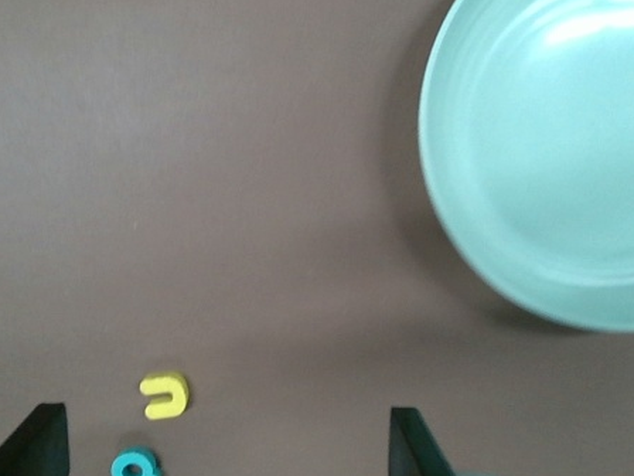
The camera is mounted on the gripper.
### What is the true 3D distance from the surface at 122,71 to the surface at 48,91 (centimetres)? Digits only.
4.2

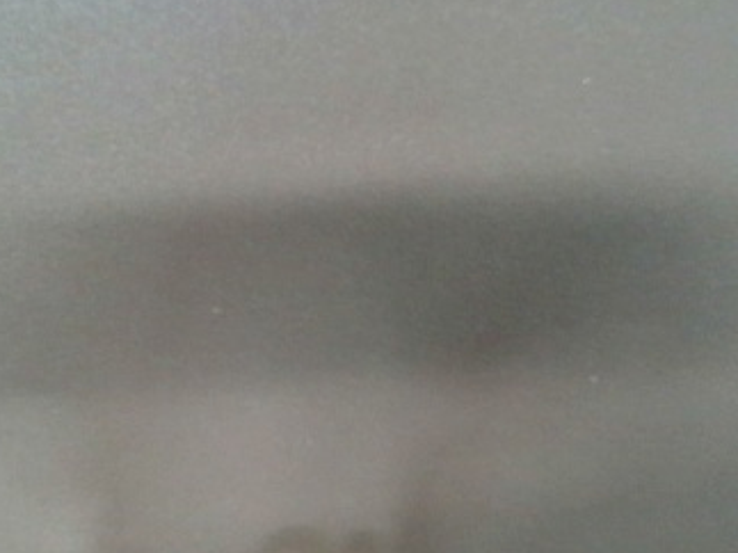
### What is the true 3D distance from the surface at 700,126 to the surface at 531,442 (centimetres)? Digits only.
5.8

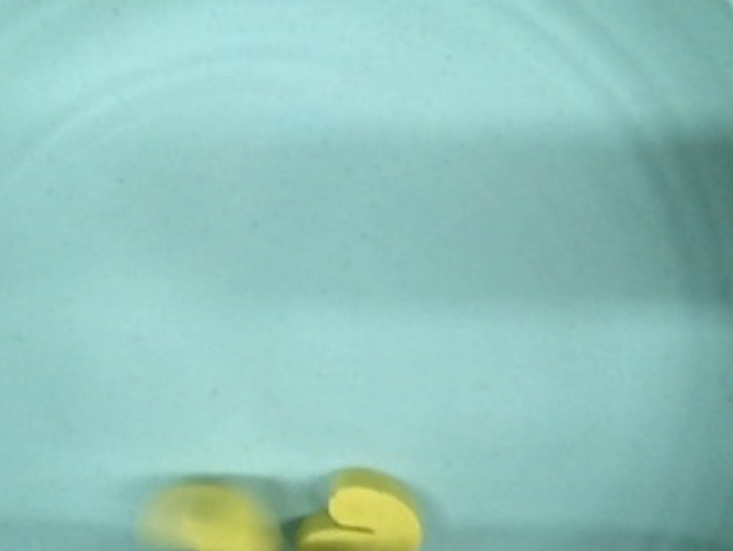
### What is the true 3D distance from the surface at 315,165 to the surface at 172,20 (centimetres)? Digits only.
3.2

